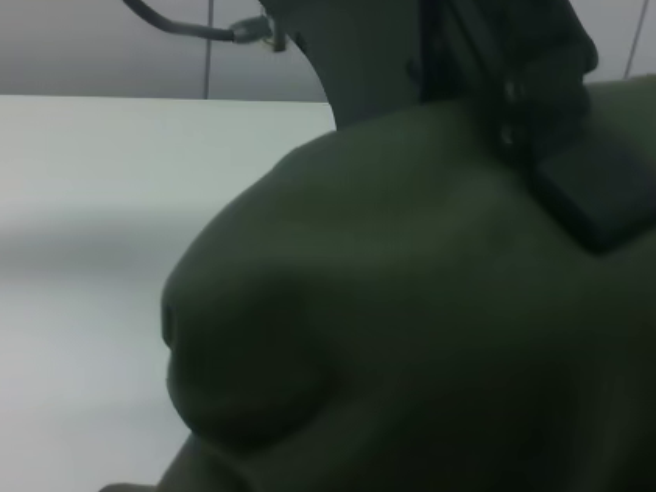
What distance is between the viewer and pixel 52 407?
37.2cm

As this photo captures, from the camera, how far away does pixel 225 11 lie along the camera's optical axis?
78.1cm

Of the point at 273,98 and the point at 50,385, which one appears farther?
the point at 273,98

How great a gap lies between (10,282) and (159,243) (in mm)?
86

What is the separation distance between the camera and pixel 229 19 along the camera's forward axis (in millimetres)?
784

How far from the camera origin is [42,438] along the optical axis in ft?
1.16

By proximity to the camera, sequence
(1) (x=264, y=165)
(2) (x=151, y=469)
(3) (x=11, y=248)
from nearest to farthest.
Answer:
(2) (x=151, y=469), (3) (x=11, y=248), (1) (x=264, y=165)

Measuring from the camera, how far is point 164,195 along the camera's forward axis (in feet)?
1.88

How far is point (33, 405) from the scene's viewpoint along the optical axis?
37.2cm

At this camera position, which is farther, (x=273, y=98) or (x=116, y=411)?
(x=273, y=98)

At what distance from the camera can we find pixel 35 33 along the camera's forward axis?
734 mm

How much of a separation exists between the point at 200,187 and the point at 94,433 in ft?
0.84

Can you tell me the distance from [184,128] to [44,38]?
147 millimetres

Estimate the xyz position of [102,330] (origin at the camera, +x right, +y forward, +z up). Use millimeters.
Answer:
(-102, 427, -38)

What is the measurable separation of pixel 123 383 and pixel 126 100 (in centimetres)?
38.2

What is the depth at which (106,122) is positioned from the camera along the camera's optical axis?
0.68 m

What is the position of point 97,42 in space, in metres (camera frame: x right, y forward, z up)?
(-0.184, 0.758, 0.162)

